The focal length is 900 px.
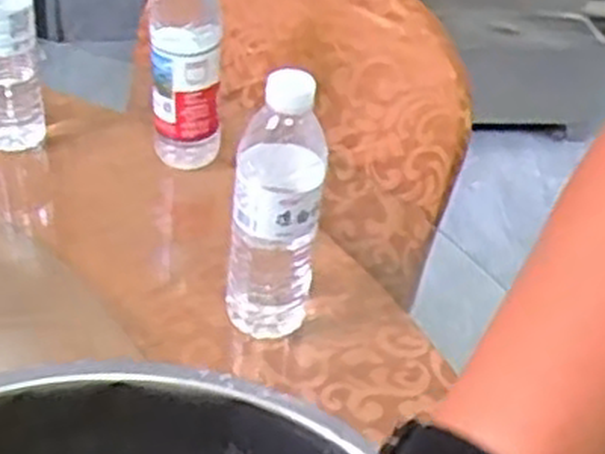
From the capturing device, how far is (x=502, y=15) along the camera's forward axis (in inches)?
94.24

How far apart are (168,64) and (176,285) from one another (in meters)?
0.20

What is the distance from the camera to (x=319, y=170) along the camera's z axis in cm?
62.8

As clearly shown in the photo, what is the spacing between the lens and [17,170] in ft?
2.90

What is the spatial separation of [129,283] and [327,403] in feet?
0.66

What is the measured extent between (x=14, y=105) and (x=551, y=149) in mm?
1712

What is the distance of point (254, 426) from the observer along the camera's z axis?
1.534 feet

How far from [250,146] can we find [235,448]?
24.1cm

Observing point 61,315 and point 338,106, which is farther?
point 338,106

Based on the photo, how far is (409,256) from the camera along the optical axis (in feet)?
2.94

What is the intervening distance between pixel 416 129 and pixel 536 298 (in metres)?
0.54

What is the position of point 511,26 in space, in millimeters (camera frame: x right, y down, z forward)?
(537, -516, 2402)

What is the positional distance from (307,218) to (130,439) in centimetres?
21.4

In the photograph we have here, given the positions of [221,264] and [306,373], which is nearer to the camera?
[306,373]

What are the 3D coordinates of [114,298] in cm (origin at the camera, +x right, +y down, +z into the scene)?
(-15.4, 5.9, 72.7)

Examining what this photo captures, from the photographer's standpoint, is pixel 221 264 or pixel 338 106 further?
pixel 338 106

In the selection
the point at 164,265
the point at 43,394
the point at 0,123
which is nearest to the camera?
the point at 43,394

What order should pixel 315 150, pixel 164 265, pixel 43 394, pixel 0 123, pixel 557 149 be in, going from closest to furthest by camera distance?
pixel 43 394 < pixel 315 150 < pixel 164 265 < pixel 0 123 < pixel 557 149

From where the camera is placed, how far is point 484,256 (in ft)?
6.77

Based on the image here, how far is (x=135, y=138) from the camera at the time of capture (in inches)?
36.11

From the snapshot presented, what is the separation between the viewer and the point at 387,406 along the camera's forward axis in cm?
66.3

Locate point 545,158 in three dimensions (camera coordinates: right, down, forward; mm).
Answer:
(594, -168, 2285)

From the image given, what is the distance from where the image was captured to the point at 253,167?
645 millimetres
